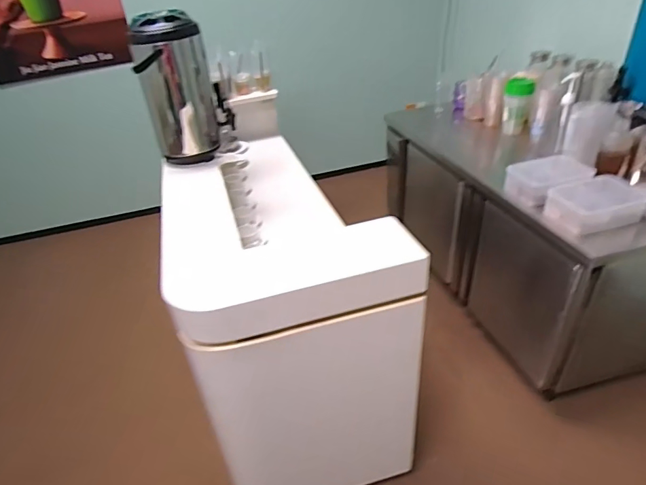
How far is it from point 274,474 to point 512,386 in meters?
1.068

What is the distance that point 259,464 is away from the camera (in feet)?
4.172

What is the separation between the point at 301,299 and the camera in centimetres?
101.9

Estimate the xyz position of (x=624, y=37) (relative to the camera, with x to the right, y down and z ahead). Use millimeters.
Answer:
(1202, -821, 1919)

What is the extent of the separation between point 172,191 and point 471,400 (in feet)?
4.536

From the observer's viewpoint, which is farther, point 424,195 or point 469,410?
point 424,195

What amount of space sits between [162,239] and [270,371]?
1.521 feet

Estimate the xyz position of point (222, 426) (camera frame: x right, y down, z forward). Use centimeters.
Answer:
(-28.1, 51.4, 117.7)

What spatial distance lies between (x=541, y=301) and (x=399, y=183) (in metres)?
1.050

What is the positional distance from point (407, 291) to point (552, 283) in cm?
77.8

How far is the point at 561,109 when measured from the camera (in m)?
1.783

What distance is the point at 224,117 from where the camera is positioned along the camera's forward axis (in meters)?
1.615

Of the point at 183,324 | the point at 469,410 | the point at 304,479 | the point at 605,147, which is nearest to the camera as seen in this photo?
the point at 183,324

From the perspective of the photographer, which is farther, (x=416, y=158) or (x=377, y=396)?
(x=416, y=158)

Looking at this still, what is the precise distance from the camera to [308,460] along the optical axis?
1311 mm

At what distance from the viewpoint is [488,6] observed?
8.151ft

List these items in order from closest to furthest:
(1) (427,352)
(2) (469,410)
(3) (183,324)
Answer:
(3) (183,324) < (2) (469,410) < (1) (427,352)

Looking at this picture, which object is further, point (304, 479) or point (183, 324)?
point (304, 479)

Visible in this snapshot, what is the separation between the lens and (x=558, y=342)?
154.7cm

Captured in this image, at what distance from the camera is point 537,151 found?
1990 millimetres

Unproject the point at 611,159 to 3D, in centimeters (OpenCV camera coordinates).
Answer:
(94.6, -27.2, 155.7)

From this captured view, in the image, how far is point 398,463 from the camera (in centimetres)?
143.5

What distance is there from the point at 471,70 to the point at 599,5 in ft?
2.510
